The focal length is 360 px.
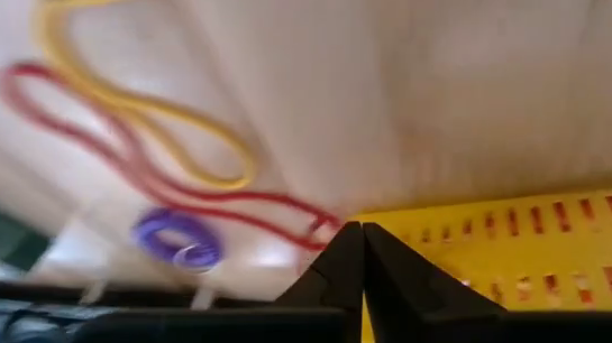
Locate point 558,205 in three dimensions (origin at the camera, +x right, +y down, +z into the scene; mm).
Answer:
(80, 11, 110)

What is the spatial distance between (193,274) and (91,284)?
12.7cm

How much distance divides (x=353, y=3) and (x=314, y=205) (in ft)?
0.285

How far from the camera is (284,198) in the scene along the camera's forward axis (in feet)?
0.498

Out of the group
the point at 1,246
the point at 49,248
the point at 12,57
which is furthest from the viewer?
the point at 49,248

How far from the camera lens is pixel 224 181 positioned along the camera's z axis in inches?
5.94

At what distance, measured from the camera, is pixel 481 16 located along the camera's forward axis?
7.8cm

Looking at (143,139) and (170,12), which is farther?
(143,139)

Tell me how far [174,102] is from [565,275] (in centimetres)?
12.6

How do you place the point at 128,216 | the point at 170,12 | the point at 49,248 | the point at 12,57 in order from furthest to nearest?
1. the point at 49,248
2. the point at 128,216
3. the point at 12,57
4. the point at 170,12

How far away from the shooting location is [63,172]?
0.173 m

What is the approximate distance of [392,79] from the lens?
0.096m

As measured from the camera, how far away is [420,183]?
12.6 cm

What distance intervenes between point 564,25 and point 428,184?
63 millimetres

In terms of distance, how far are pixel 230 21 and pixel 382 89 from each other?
43mm

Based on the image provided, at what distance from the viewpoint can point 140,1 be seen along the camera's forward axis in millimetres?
95

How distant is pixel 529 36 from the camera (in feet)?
0.260

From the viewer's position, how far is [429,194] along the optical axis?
0.425 ft

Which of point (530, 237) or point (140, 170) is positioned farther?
point (140, 170)

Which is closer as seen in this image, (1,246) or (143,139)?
(143,139)

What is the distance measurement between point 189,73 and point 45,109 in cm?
6.7

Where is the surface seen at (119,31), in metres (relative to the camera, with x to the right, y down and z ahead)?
(-0.051, -0.038, 0.104)

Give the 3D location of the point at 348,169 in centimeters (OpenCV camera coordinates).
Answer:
(1.5, -0.1, 12.9)
